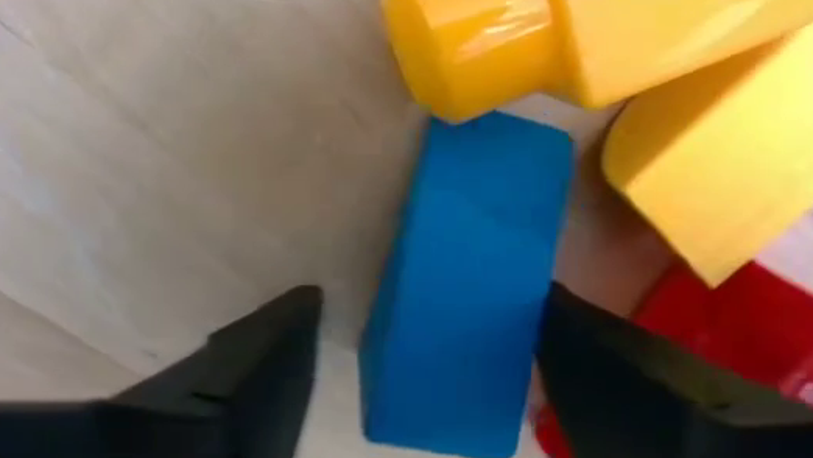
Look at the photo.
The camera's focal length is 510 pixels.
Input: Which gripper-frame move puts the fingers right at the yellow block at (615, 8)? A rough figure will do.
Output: The fingertips need to go 2 centimetres to the right, 6 centimetres up and 3 centimetres back.
